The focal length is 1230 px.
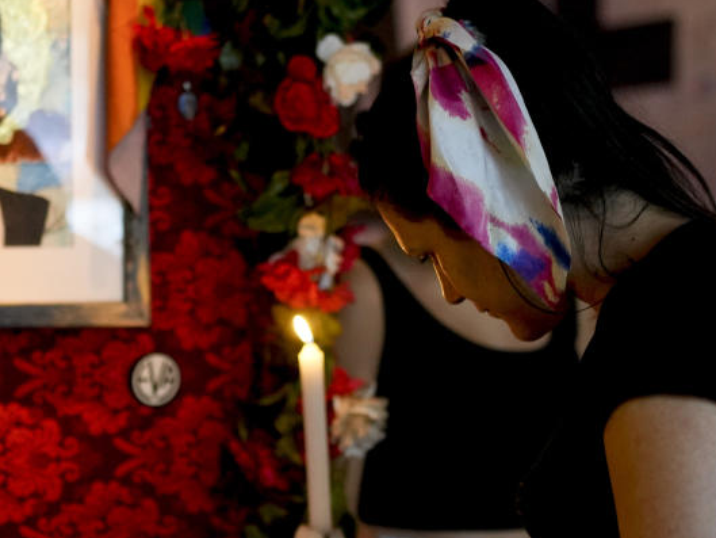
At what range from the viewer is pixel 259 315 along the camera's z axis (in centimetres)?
216

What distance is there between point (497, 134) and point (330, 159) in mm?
943

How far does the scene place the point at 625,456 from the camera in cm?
102

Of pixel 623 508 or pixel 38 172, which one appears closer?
pixel 623 508

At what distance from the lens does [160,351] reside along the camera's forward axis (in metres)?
2.10

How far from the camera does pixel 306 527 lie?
181 cm

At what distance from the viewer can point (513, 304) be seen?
127 cm

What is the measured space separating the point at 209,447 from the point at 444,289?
88cm

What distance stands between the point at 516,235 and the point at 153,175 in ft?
3.51

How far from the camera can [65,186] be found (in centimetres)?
201

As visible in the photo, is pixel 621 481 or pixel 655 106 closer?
pixel 621 481

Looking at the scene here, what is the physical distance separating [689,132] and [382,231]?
3.13 ft

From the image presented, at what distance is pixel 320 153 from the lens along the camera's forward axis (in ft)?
6.84

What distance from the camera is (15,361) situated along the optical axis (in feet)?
6.61

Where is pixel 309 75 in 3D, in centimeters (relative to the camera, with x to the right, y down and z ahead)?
(-8, -32, 203)

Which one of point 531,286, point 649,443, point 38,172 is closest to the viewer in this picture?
point 649,443

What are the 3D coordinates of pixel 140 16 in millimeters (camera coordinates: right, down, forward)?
(-363, -421, 2035)

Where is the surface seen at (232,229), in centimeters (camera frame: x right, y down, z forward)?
(-22, -7, 213)

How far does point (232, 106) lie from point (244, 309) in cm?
35

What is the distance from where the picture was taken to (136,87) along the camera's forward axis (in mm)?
2029

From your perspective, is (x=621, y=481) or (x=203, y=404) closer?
(x=621, y=481)

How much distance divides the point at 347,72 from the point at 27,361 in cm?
71

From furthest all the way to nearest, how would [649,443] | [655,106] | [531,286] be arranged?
[655,106] > [531,286] > [649,443]
